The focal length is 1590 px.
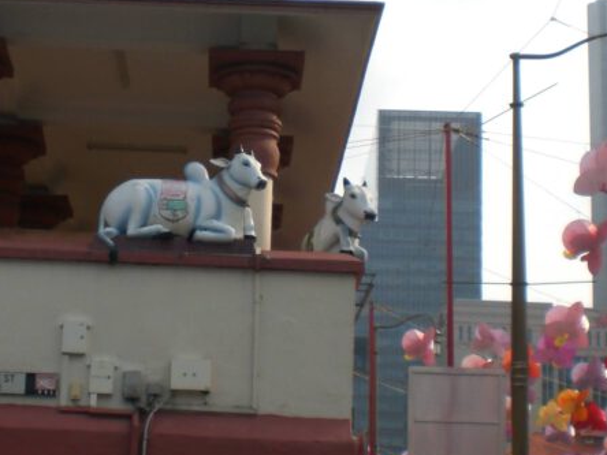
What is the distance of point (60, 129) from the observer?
16.1m

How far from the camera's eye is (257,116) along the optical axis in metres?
12.2

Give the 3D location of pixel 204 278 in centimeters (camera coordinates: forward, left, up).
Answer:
(1011, 63, -32)

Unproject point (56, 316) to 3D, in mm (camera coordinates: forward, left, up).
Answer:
(10004, 1565, -564)

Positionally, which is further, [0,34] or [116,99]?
[116,99]

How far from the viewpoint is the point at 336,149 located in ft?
53.8

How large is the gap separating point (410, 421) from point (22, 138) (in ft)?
17.3

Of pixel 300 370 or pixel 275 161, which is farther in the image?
pixel 275 161

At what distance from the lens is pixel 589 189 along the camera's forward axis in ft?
49.1

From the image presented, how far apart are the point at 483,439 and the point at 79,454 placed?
387 cm

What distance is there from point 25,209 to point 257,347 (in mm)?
8691

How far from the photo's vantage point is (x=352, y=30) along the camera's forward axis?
12.3m

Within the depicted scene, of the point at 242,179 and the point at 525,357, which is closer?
the point at 242,179

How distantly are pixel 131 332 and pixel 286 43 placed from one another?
138 inches

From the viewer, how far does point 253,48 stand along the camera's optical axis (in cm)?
1224

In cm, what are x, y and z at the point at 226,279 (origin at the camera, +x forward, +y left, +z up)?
(1012, 49, -33)

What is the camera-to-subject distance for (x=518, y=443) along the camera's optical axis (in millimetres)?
15106

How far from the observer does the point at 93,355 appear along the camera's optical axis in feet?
32.6

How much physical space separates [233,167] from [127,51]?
3.37 m

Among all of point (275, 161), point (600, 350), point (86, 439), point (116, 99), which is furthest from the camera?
point (600, 350)

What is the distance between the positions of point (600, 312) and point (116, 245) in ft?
33.9

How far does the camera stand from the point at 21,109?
15114 mm

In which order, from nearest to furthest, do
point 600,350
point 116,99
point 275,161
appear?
1. point 275,161
2. point 116,99
3. point 600,350
